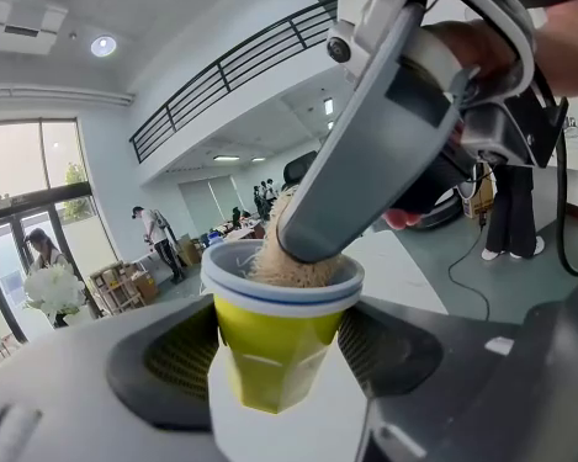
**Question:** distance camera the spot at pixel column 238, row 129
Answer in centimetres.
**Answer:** 382.7 cm

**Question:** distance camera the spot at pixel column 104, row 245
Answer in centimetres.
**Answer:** 286.9 cm

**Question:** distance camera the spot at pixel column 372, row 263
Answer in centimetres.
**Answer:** 48.8 cm

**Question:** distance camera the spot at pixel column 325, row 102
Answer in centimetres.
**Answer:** 342.2 cm

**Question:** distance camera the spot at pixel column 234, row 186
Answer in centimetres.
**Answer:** 677.4 cm

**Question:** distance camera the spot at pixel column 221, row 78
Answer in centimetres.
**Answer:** 257.2 cm

